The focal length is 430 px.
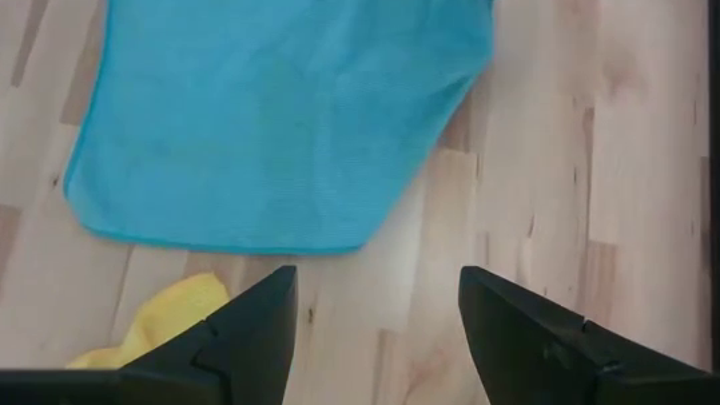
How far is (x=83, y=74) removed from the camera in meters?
0.357

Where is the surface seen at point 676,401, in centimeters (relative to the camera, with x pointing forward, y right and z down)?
(4.8, 3.4, 2.2)

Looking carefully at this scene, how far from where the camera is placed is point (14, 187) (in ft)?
1.094

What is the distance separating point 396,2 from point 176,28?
191 millimetres

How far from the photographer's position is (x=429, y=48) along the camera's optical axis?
0.373 metres

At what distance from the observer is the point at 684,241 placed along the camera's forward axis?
1.148 feet

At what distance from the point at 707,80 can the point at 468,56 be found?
20.6 cm

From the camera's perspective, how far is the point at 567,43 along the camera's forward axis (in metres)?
0.383

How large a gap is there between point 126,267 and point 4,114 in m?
0.173

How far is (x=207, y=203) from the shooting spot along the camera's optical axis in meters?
0.333

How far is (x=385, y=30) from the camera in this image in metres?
0.375

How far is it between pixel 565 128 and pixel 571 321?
0.330 meters

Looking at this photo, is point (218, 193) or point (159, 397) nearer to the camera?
point (159, 397)

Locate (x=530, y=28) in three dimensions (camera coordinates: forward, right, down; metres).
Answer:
(0.385, 0.148, -0.151)

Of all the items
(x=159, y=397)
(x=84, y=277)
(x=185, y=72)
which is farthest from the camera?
(x=185, y=72)

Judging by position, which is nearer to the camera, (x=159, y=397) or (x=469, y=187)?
(x=159, y=397)

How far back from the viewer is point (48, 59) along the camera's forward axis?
359 millimetres

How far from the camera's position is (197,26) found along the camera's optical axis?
0.365 metres

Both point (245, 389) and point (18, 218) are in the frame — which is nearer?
point (245, 389)

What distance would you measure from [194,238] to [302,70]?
0.538 feet

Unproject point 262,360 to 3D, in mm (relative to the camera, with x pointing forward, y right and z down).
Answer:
(74, -17, 27)

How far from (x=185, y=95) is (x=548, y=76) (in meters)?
0.305

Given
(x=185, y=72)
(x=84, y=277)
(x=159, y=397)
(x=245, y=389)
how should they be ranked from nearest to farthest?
(x=159, y=397) → (x=245, y=389) → (x=84, y=277) → (x=185, y=72)
